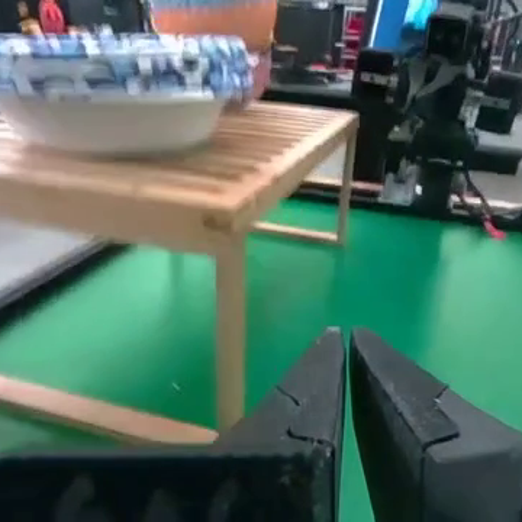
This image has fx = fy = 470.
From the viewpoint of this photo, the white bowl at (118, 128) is 25 cm away.
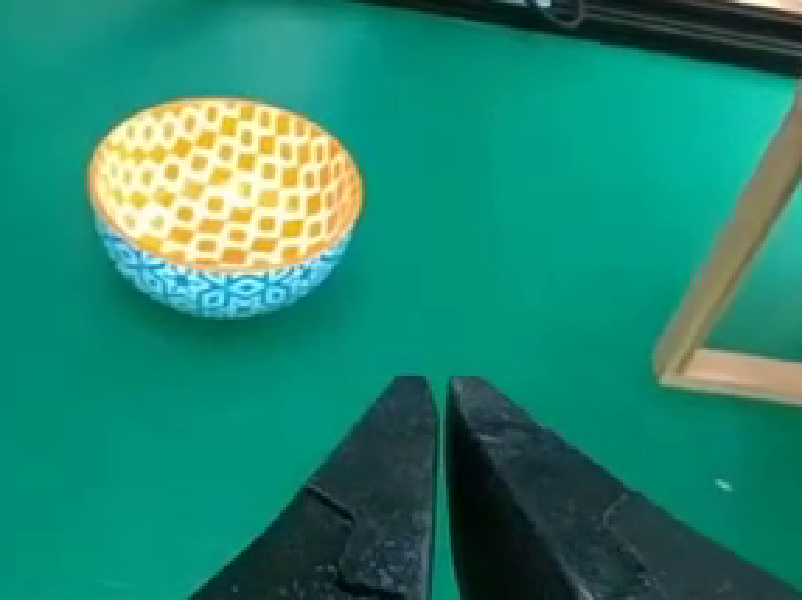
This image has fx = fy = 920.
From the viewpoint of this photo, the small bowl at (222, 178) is 46 cm away.
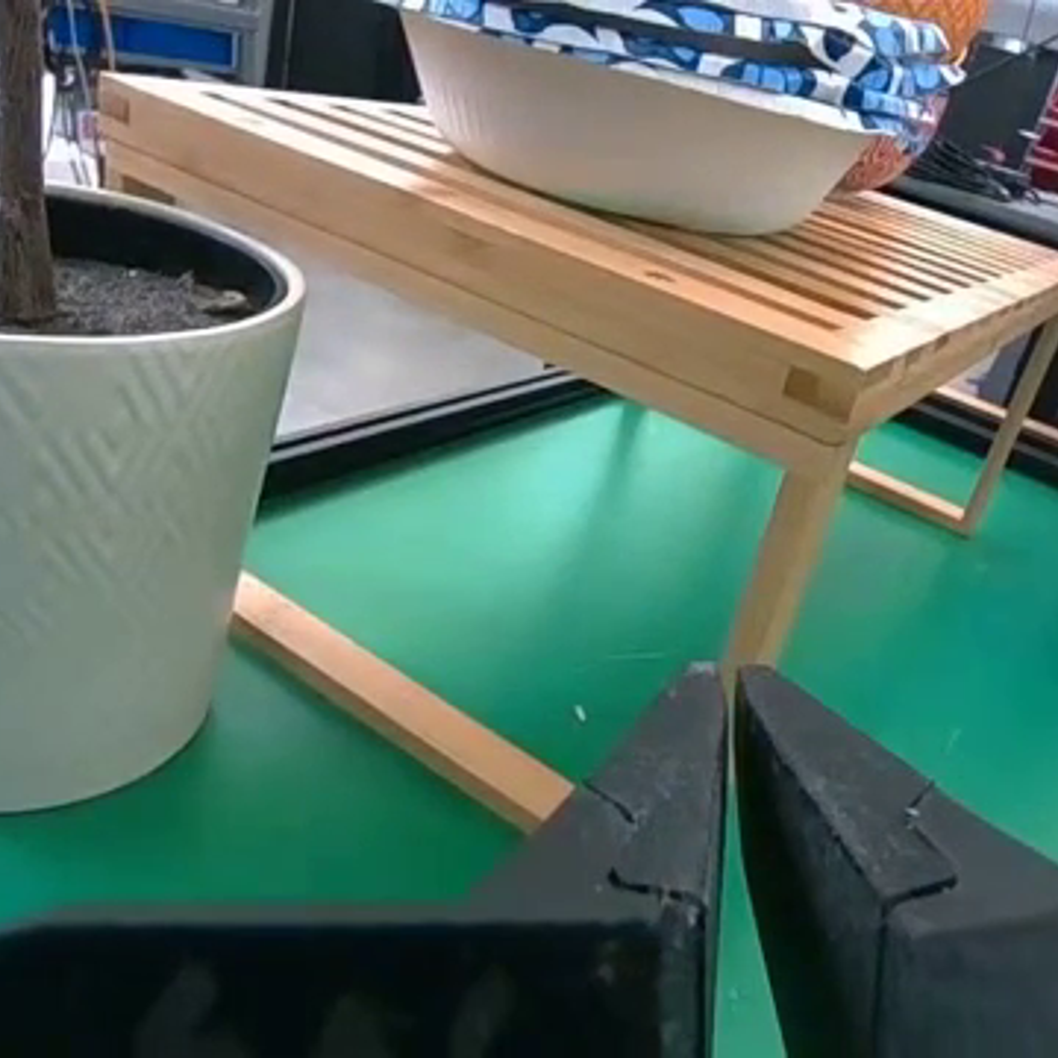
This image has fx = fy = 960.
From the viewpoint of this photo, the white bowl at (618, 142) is 24 cm away.
